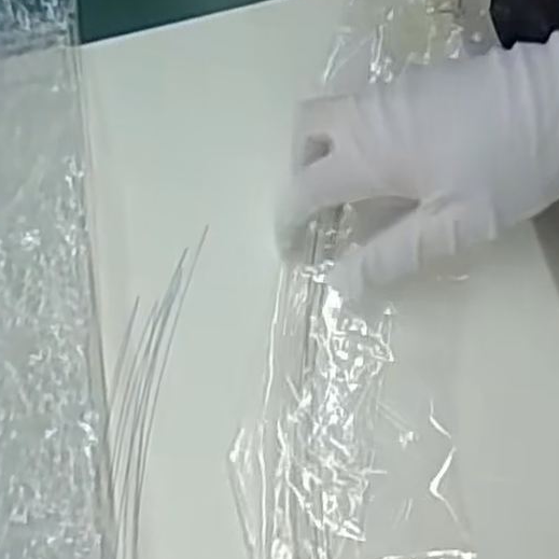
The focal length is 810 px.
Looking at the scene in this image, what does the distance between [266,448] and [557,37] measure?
0.226 metres

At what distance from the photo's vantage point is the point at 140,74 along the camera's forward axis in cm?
44.9

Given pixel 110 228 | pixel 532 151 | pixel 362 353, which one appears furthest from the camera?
pixel 110 228

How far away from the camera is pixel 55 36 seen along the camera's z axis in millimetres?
476

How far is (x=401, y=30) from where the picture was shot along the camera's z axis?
42.5 centimetres

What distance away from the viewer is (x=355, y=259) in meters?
0.363

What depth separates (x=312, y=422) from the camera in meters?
0.368

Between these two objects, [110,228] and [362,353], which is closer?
[362,353]

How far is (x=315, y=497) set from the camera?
352 millimetres

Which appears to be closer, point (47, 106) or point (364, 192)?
point (364, 192)

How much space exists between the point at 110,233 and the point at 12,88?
111 millimetres

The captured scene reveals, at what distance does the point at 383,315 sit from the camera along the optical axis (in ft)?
1.251

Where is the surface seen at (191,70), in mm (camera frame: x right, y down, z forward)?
(-46, -112, 441)

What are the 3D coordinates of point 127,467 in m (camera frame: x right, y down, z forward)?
(-0.067, 0.085, 0.381)

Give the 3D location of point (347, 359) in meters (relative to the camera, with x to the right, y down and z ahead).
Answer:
(0.032, 0.037, 0.378)

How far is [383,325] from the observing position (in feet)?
1.246

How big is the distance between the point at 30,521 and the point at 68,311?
94 millimetres

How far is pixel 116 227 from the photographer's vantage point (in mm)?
420

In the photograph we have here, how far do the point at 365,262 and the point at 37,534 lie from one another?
180 millimetres

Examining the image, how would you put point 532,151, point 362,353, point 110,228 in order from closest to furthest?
point 532,151 < point 362,353 < point 110,228

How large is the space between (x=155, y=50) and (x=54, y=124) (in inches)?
2.67

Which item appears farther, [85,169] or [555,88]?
[85,169]

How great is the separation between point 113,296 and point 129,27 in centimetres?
16.7
